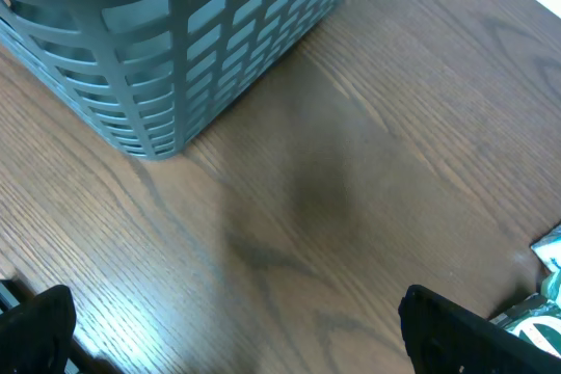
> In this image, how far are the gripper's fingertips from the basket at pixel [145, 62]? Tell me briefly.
About 0.12 m straight-line.
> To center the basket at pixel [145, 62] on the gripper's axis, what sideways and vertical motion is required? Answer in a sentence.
Move 0.04 m left and 0.06 m up.
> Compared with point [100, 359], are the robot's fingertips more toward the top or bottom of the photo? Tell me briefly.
The robot's fingertips are nearer the top of the photo than point [100, 359].
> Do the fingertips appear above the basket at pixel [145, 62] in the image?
No.
